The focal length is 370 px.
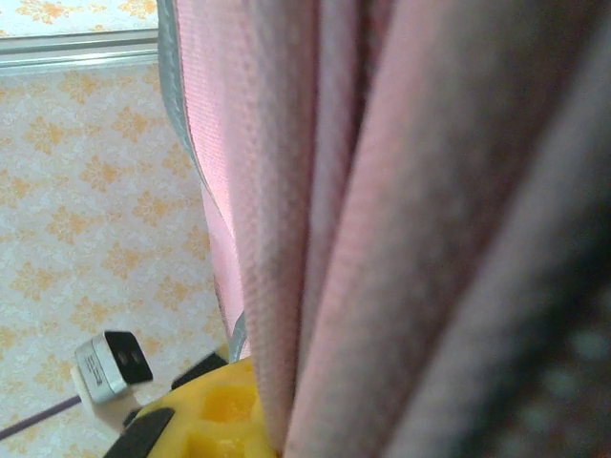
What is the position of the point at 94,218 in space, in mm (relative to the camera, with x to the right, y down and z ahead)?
(-338, -11, 581)

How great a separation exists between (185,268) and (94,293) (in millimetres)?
141

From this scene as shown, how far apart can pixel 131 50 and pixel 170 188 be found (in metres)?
0.227

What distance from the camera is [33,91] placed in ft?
1.853

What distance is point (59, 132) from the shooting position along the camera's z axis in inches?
22.53

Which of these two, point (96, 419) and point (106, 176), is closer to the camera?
point (96, 419)

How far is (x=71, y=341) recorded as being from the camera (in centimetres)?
56.5

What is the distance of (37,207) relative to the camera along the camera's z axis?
56.0cm

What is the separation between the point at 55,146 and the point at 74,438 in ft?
1.464

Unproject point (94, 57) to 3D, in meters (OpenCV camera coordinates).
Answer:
(-0.336, -0.263, 0.577)

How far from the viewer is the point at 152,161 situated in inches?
23.99

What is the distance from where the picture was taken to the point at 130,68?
1.985ft

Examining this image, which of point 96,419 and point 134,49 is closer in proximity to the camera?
point 96,419

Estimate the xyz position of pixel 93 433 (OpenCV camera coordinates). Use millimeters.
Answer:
(-332, 319, 567)

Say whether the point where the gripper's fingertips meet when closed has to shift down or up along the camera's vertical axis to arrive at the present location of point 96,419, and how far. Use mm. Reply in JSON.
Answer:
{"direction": "down", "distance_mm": 87}

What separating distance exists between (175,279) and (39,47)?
40.1cm

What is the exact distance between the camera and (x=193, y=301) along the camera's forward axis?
61.8 cm

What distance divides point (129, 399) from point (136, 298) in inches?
14.74

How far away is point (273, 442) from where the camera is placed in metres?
0.055

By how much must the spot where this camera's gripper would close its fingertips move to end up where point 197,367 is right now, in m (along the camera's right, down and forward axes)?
(-0.074, 0.058, 0.149)

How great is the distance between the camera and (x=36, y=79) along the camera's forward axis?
566 mm

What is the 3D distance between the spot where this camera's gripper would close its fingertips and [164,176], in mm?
585

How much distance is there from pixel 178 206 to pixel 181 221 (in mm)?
26

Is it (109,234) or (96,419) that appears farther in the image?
(109,234)

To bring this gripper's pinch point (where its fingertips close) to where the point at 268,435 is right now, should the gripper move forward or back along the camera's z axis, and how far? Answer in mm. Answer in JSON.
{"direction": "back", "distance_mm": 37}
